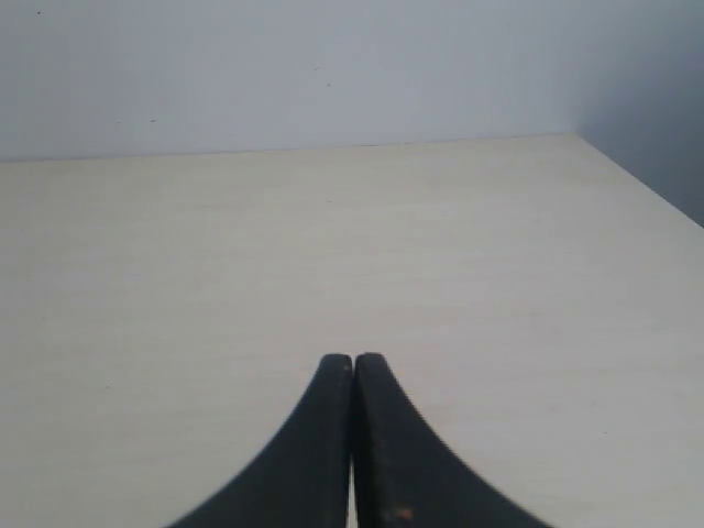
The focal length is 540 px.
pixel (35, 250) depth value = 47 centimetres
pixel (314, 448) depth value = 8 centimetres
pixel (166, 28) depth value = 56 centimetres
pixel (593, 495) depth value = 29 centimetres
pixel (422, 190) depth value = 57 centimetres
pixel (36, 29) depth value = 55 centimetres
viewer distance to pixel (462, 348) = 38 centimetres
